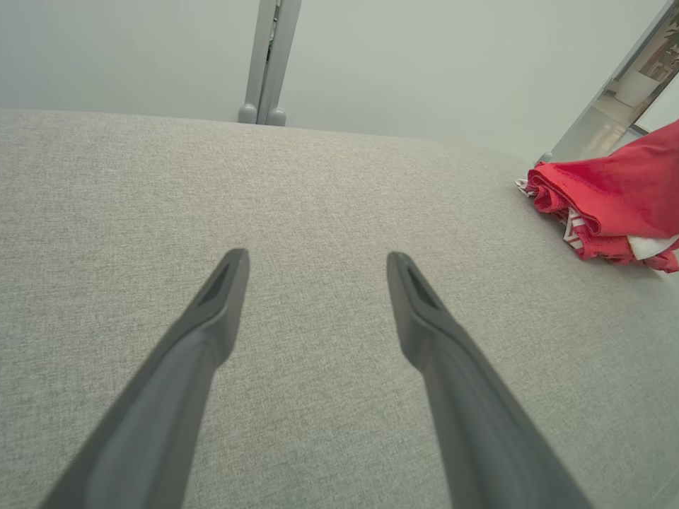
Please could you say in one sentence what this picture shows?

The picture shows an open gripper over a grey surface, with a bundle of red and white cloth off to the right and pale panels behind.

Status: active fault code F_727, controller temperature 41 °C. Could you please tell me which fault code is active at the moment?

The active fault code is F_727.

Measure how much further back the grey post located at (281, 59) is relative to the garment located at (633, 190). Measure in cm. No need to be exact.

24 centimeters.

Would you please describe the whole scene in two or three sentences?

Two grey gripper fingers are open above a broad, plain grey surface. A folded piece of red fabric with white parts lies at the right edge. Pale panels with grey metal posts stand along the far side, and a bit of the room beyond shows in the top right corner.

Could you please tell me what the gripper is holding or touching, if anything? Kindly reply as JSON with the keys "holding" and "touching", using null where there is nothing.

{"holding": null, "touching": null}

